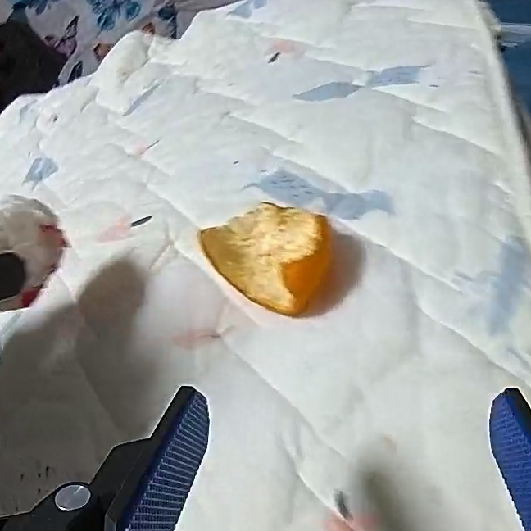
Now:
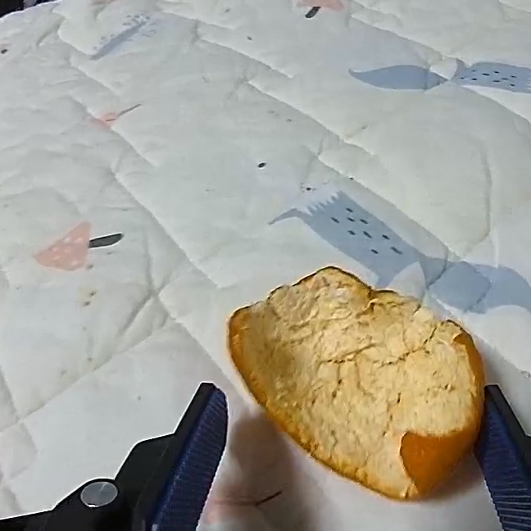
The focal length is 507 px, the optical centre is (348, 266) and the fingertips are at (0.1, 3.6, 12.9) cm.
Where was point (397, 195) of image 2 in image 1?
[315, 163]
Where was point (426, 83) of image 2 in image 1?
[346, 92]
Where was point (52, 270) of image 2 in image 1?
[108, 243]
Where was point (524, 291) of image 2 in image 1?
[386, 201]
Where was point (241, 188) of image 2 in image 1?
[222, 177]
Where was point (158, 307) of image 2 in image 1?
[173, 249]
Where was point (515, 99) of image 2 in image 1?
[404, 89]
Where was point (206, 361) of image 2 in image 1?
[199, 270]
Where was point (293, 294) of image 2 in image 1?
[242, 220]
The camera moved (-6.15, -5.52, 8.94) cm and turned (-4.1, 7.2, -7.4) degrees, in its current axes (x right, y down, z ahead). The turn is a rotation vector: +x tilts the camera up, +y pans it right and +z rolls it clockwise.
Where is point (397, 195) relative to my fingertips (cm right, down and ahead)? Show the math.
In image 1: (315, 163)
Lens distortion: small
Corrected for the turn = (315, 163) rotated by (4.1, -7.2, 7.4) degrees = (266, 115)
Shift in x = 266 − 397 = -131 px
Pixels from centre = 266 − 348 = -82 px
Depth = (focal length × move right − pixels from centre × move ahead) / shift = (507 × (-6.15) − (-82) × 8.94) / (-131) = (-3118.05 − (-733.08)) / (-131) = -2384.97 / (-131) = 18.2 cm
Right of the camera = (x − centre x) × depth / focal length = (397 − 348) × 18.2 / 507 = 1.8 cm
Down from the camera = (y − centre y) × depth / focal length = (195 − 266) × 18.2 / 507 = -2.5 cm
Offset = (right, down, depth) − fingertips = (1.8, -2.5, 18.2) − (0.1, 3.6, 12.9) = (1.7, -6.1, 5.3) cm
Between the fingers? no
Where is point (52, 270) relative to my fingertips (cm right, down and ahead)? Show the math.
In image 1: (108, 243)
Lens distortion: too large to triangulate
Depth by eye ≈ 17.0 cm
Right of the camera ≈ -11.3 cm
Down from the camera ≈ 0.2 cm
Offset = (right, down, depth) − fingertips = (-11.3, 0.2, 17.0) − (0.1, 3.6, 12.9) = (-11.4, -3.4, 4.1) cm
Between the fingers? no
